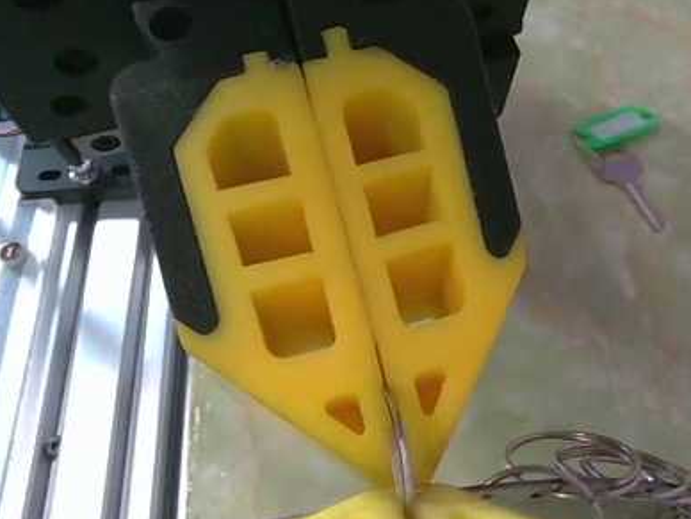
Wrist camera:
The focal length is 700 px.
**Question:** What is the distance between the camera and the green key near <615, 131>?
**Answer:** It's roughly 33.9 cm from the lens.

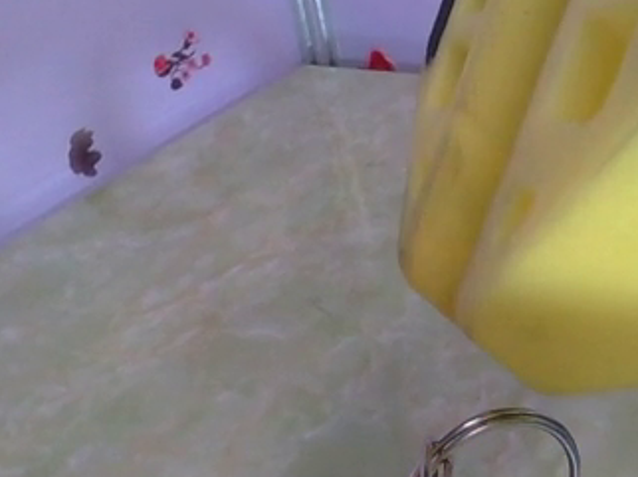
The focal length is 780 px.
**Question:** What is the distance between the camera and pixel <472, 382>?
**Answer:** It's roughly 39.6 cm from the lens.

